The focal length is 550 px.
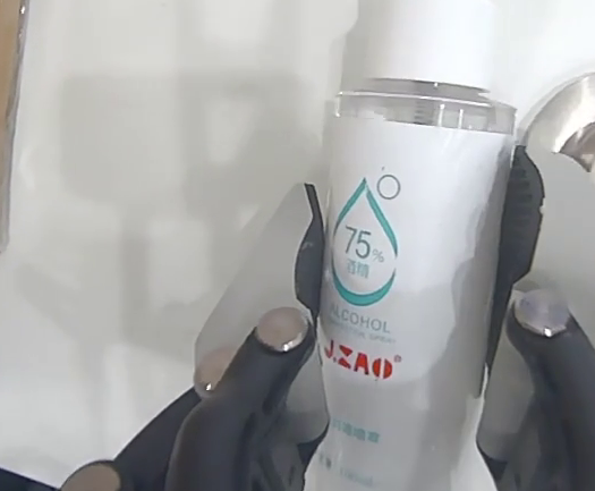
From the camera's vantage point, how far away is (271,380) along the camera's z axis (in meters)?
0.084

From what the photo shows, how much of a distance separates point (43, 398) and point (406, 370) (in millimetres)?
133

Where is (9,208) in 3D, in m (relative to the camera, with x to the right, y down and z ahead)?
(-0.087, -0.011, 0.183)

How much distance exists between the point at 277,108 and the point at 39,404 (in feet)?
0.396

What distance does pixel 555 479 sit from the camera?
67mm

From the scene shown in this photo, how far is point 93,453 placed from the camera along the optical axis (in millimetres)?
190

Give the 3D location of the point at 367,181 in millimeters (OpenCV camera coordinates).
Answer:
(12, -12, 105)

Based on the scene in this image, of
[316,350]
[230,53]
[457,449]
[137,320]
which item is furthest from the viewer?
[137,320]

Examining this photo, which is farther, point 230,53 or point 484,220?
point 230,53

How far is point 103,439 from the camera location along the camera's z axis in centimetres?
18.9

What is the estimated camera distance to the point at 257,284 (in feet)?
0.341

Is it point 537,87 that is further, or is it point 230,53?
point 230,53

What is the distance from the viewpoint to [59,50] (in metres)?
0.169

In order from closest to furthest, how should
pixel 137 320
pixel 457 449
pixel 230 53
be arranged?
pixel 457 449 → pixel 230 53 → pixel 137 320

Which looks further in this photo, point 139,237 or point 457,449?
point 139,237

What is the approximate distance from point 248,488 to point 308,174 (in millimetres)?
96

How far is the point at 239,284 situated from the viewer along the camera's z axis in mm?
105

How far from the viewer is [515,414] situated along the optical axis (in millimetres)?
81

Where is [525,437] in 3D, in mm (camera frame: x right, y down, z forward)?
(33, 29, 78)

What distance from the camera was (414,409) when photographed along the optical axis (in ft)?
0.354

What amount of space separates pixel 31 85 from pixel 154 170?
0.045 meters

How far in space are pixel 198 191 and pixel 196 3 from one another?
0.052 meters

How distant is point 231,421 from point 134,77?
11.7cm
